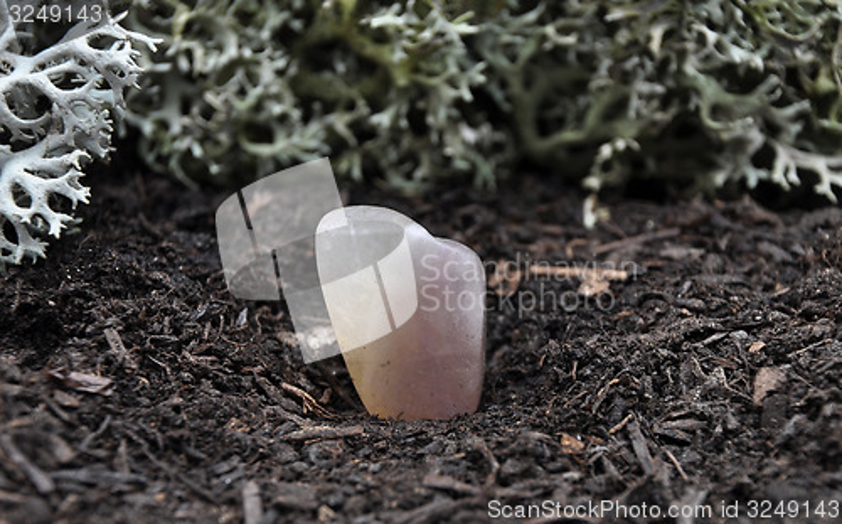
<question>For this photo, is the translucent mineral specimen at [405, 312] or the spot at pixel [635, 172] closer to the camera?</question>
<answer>The translucent mineral specimen at [405, 312].</answer>
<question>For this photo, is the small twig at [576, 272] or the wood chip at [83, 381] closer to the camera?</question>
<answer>The wood chip.</answer>
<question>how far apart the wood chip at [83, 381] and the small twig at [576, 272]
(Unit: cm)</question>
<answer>6.2 cm.</answer>
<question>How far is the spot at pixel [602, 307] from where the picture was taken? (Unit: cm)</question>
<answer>13.9 cm.</answer>
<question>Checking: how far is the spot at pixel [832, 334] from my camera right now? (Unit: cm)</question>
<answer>12.4 cm.</answer>
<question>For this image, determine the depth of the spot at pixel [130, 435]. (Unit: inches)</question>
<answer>4.4 in.</answer>
